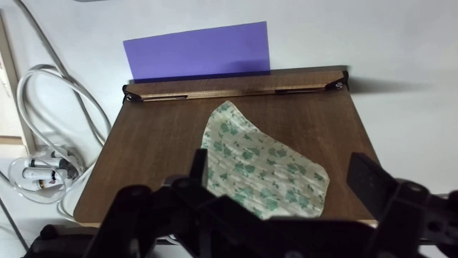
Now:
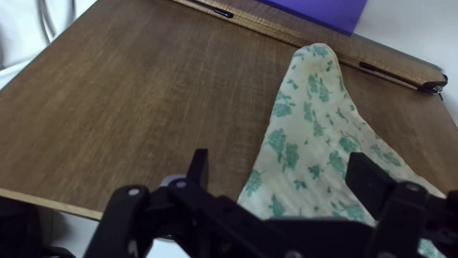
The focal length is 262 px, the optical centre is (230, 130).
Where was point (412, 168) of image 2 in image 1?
[302, 153]
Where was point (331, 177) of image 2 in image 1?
[235, 176]
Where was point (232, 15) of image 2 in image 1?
[187, 96]
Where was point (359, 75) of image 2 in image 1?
[277, 98]
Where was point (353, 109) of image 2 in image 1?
[256, 130]
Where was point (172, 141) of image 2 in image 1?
[158, 183]
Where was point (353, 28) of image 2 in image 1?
[269, 67]
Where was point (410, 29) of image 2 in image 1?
[307, 52]
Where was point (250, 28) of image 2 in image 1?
[199, 98]
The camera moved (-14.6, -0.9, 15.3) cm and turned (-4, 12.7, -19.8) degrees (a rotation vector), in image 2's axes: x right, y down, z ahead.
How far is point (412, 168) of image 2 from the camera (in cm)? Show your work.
Match in image 1: (302, 153)
Lens distortion: small
Without the rotation = (302, 153) rotated by (4, -12.7, 19.8) degrees = (235, 147)
Shift in x = 235 − 412 = -177 px
Pixels from centre = 235 − 230 = 5 px
Depth = (focal length × move right − pixels from centre × move ahead) ÷ shift = (262 × (-14.6) − 5 × 15.3) ÷ (-177) = (-3825.2 − 76.5) ÷ (-177) = -3901.7 ÷ (-177) = 22.0 cm
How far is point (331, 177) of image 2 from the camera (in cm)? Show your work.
Match in image 1: (235, 176)
Lens distortion: small
Without the rotation = (235, 176) rotated by (4, -12.7, 19.8) degrees = (164, 147)
Shift in x = 164 − 331 = -167 px
Pixels from centre = 164 − 230 = -66 px
Depth = (focal length × move right − pixels from centre × move ahead) ÷ shift = (262 × (-14.6) − (-66) × 15.3) ÷ (-167) = (-3825.2 − (-1009.8)) ÷ (-167) = -2815.4 ÷ (-167) = 16.9 cm
